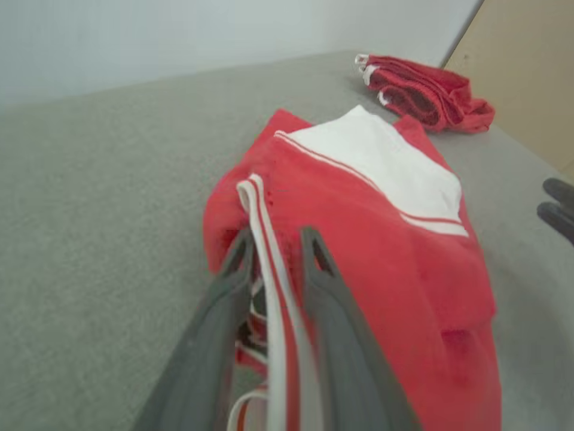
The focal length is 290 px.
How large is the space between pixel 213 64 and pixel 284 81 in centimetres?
21.5

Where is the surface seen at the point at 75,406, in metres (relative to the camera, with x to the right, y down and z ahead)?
(-0.091, 0.082, 0.113)

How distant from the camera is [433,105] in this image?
0.332 metres

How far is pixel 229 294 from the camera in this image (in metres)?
0.076

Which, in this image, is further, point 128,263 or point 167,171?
point 167,171

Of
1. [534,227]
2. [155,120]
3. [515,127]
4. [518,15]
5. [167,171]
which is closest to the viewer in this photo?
[167,171]

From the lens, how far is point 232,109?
0.942 ft

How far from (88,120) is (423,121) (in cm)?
34.6

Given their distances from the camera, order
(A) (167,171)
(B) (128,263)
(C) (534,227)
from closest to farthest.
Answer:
1. (B) (128,263)
2. (A) (167,171)
3. (C) (534,227)

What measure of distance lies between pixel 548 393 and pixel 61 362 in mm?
295

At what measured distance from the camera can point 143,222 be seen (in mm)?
177

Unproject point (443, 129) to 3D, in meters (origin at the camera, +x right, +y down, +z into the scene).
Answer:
(0.198, -0.109, 0.375)

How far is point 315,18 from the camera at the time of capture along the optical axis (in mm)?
594

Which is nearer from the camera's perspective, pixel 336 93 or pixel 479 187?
pixel 479 187

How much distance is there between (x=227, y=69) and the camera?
1.158 ft

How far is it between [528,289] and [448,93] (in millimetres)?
226

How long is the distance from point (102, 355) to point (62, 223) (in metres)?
0.084

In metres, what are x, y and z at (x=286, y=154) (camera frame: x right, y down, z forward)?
(0.000, -0.033, 0.161)

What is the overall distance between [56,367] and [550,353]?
0.319 m

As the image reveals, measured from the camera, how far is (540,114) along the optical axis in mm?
986

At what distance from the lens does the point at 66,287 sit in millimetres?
140

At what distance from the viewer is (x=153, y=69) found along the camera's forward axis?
1.446 ft

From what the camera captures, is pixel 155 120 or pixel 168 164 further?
pixel 155 120
